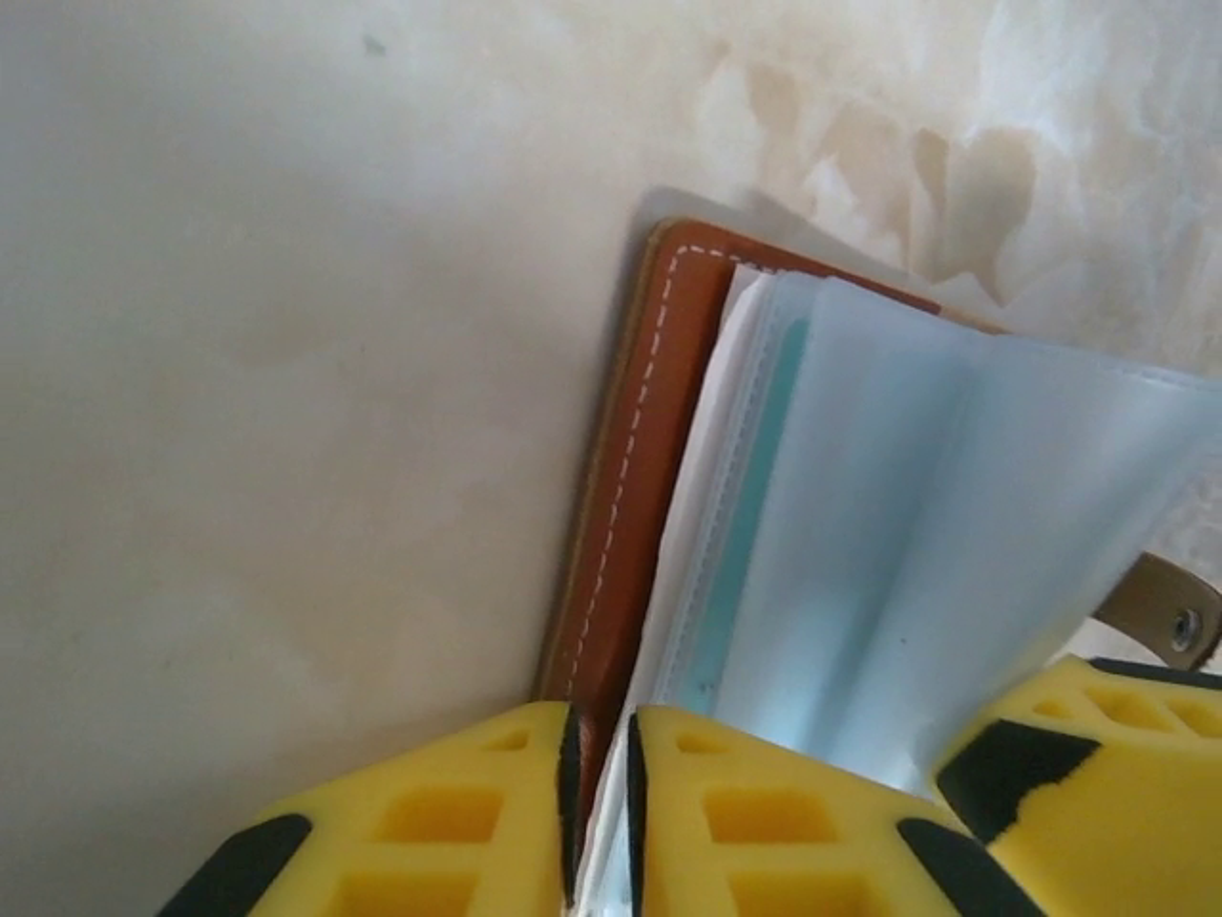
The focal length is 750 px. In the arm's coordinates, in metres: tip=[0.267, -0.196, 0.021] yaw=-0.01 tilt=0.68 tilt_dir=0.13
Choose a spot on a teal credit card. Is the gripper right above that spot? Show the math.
Teal credit card: at (749, 501)
Going straight down, the gripper lands at: (594, 730)
Offset right in the image ~ 0.021 m
Offset up in the image ~ 0.027 m
Image right, in the arm's axes = (cos(yaw), sin(yaw)) = (cos(-0.01), sin(-0.01)) = (1.000, -0.010)
Image up, in the arm's axes = (-sin(yaw), cos(yaw)) = (0.010, 1.000)
Move = offset right * image right + offset up * image up = 0.021 * (1.000, -0.010) + 0.027 * (0.010, 1.000) = (0.021, 0.027) m
New position = tip + move = (0.267, -0.196) + (0.021, 0.027) = (0.288, -0.169) m
Distance to move = sqrt(0.021**2 + 0.027**2) = 0.034 m
Lined up (within 0.02 m)? 0.034 >= 0.02, so no
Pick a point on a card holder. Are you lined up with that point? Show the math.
Card holder: at (631, 459)
Going straight down, the gripper lands at: (594, 730)
Offset right in the image ~ 0.006 m
Offset up in the image ~ 0.034 m
Image right, in the arm's axes = (cos(yaw), sin(yaw)) = (cos(-0.01), sin(-0.01)) = (1.000, -0.010)
Image up, in the arm's axes = (-sin(yaw), cos(yaw)) = (0.010, 1.000)
Move = offset right * image right + offset up * image up = 0.006 * (1.000, -0.010) + 0.034 * (0.010, 1.000) = (0.006, 0.034) m
New position = tip + move = (0.267, -0.196) + (0.006, 0.034) = (0.273, -0.162) m
Distance to move = sqrt(0.006**2 + 0.034**2) = 0.035 m
Lined up (within 0.02 m)? 0.035 >= 0.02, so no
